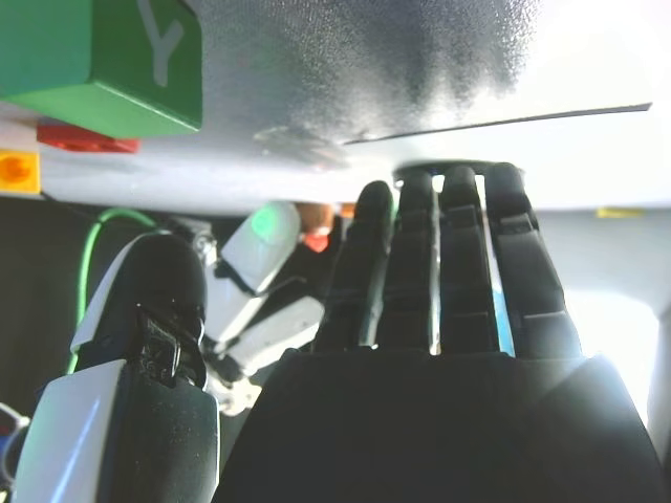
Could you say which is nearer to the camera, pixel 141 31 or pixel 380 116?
pixel 141 31

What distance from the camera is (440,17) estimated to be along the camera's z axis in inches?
3.36

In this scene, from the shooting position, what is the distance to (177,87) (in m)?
0.080

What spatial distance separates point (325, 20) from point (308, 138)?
0.109 m

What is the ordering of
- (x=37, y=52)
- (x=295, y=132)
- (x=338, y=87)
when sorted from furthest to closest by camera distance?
(x=295, y=132)
(x=338, y=87)
(x=37, y=52)

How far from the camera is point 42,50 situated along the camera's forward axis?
63mm

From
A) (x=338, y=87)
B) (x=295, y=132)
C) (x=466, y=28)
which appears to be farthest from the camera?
(x=295, y=132)

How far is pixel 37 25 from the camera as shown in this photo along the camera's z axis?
0.205ft

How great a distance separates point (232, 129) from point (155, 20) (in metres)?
0.115

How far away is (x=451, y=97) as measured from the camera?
0.439ft

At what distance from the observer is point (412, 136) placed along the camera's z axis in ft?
0.599

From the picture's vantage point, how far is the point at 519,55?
10.1cm

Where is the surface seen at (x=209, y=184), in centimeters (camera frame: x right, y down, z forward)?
(-15.9, -8.3, 37.2)

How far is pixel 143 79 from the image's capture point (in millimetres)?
70

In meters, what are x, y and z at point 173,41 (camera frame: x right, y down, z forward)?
(-0.042, -0.051, 0.077)

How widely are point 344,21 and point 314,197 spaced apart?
361 millimetres

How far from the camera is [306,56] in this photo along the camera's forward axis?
0.106 metres

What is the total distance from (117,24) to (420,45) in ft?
0.248

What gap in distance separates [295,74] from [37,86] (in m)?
0.075

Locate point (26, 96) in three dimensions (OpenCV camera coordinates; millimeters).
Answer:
(-67, -34, 68)

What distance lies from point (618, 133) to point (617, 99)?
0.154ft

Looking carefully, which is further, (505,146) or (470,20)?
(505,146)

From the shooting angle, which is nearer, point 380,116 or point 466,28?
point 466,28
